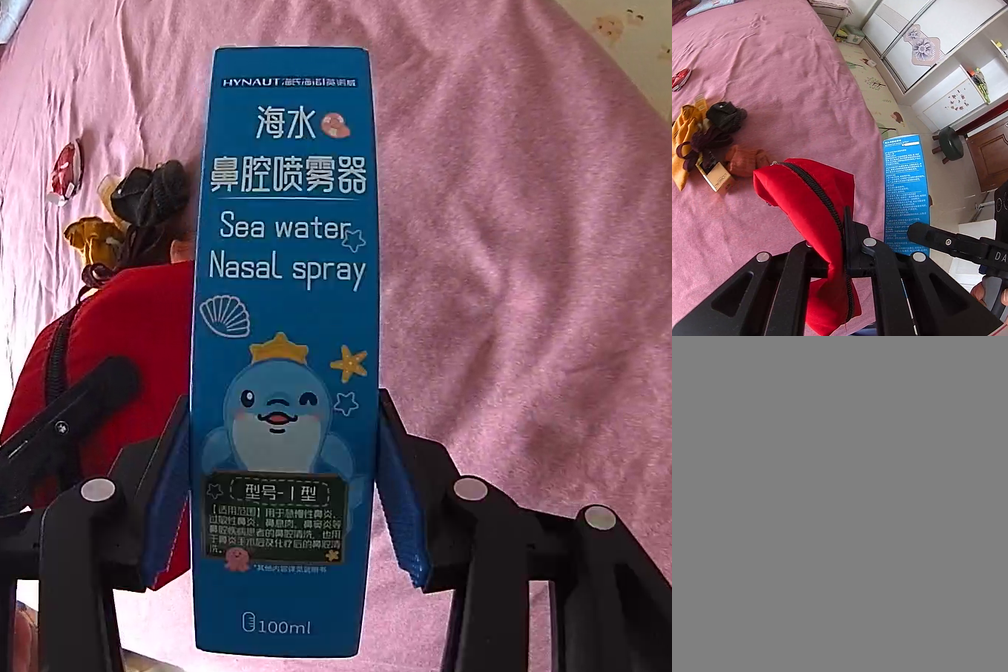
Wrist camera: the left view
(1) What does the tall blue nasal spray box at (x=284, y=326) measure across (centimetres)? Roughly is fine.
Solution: around 5 centimetres
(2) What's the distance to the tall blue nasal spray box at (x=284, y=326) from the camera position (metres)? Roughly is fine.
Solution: around 0.11 metres
